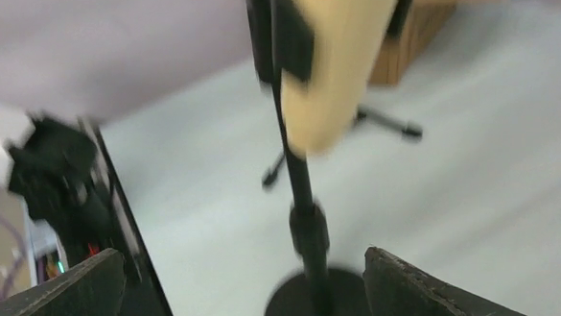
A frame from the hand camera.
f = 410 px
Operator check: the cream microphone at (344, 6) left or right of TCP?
right
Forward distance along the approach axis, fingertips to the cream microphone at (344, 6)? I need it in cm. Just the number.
3.5
